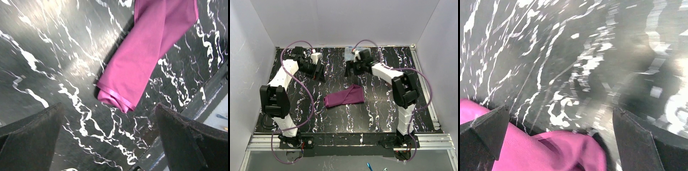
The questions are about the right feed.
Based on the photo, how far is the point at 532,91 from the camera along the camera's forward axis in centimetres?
24.1

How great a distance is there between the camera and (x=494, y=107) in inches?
10.65

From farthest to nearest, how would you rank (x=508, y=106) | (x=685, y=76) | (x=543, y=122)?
(x=508, y=106)
(x=543, y=122)
(x=685, y=76)

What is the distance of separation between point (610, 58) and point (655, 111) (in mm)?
69

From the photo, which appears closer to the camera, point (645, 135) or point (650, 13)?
point (645, 135)

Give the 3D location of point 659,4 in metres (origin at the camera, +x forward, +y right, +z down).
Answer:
(0.173, 0.079, -0.075)

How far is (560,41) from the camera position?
21.6 cm

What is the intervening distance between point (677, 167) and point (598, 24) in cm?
16.3

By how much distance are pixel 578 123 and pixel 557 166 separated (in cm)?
5.3

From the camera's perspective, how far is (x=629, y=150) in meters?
0.110

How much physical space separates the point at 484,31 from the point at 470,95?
105mm

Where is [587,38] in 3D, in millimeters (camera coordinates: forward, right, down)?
(204, 15, -51)

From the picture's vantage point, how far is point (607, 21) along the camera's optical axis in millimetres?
193

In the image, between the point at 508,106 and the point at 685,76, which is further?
the point at 508,106

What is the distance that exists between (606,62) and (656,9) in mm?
67

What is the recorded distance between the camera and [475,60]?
27.3 centimetres

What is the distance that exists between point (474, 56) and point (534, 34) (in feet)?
0.365

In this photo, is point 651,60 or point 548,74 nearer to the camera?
point 651,60

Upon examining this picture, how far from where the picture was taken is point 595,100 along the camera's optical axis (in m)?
0.208

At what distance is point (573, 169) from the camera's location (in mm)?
201

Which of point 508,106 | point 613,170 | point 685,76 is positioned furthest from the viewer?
point 508,106

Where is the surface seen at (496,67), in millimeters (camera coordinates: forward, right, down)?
(259, -110, -25)

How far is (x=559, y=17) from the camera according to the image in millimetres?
213
